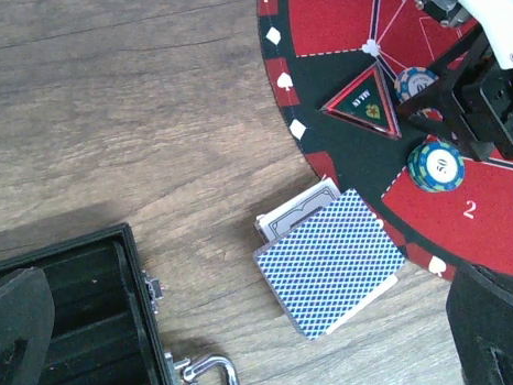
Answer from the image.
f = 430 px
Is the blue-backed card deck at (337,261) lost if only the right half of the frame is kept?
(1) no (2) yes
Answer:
1
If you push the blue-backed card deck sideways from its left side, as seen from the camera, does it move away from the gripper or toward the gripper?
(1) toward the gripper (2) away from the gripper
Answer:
2
